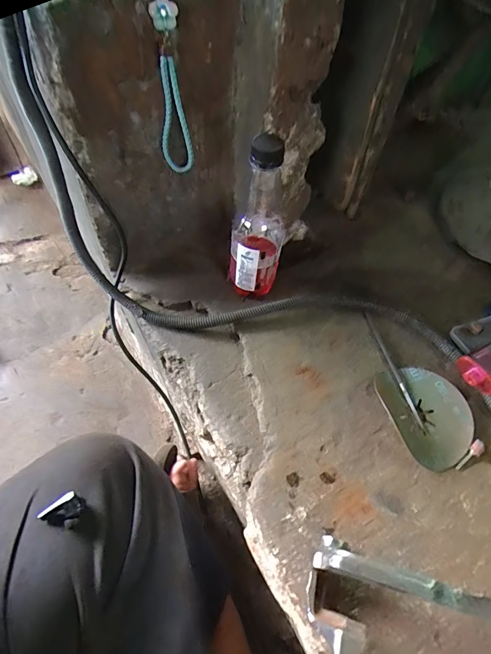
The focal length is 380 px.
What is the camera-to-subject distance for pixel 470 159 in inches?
26.95

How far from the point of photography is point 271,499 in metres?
0.354

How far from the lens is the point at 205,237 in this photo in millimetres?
534

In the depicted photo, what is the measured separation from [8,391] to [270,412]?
1.592 feet

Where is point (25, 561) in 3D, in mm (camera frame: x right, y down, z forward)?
(-168, 179, 299)

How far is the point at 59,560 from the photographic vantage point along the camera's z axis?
0.300 m

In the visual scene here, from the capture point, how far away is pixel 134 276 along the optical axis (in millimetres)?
509

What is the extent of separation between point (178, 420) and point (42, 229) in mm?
610

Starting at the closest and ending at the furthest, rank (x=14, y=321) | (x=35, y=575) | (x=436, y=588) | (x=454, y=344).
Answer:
(x=436, y=588) → (x=35, y=575) → (x=454, y=344) → (x=14, y=321)

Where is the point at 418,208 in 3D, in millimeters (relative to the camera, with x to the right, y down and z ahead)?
(284, -194, 620)

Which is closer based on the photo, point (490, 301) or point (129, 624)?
point (129, 624)

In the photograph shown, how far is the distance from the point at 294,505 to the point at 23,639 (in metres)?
0.222

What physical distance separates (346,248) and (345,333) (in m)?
0.154

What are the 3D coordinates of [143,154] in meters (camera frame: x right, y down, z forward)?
(-0.113, -0.191, 0.421)

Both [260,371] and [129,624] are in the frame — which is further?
[260,371]

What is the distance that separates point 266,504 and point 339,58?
472 mm

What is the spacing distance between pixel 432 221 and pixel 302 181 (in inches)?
9.78

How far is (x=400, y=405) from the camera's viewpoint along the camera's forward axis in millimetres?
411

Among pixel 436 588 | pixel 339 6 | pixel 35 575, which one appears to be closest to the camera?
pixel 436 588

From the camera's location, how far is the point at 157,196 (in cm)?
46.7

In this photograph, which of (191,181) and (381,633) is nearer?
(381,633)

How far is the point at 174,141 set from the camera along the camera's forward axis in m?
0.410

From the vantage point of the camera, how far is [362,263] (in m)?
0.537
